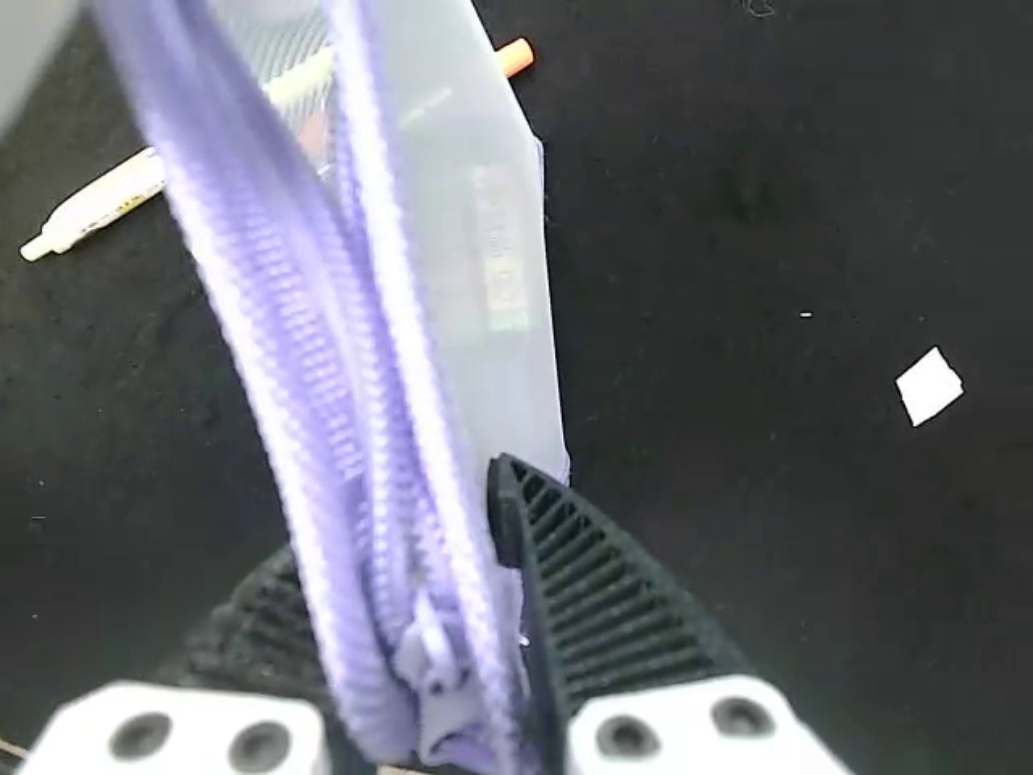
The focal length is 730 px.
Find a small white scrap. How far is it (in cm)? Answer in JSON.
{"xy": [930, 386], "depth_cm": 28.1}
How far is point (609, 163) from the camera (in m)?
0.271
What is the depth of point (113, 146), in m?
0.262
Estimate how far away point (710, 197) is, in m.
0.274
